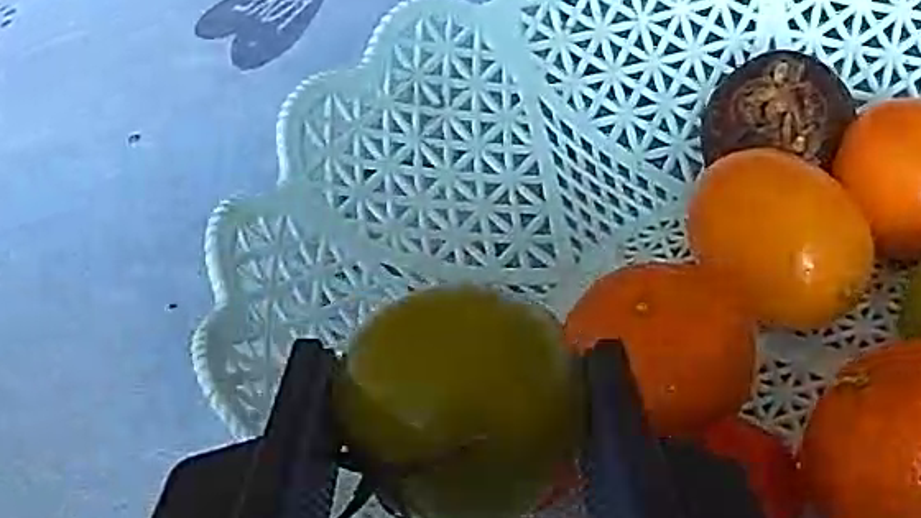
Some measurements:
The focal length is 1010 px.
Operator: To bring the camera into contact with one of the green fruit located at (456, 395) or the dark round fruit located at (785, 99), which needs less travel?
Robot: the green fruit
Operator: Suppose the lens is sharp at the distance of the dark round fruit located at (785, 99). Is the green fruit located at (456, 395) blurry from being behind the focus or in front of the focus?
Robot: in front of the focus
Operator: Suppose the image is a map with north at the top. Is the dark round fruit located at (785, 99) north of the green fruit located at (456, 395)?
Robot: yes
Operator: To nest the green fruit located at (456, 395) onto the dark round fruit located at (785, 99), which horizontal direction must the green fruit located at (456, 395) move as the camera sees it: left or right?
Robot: right
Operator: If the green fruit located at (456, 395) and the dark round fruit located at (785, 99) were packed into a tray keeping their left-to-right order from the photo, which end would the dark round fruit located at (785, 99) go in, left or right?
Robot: right
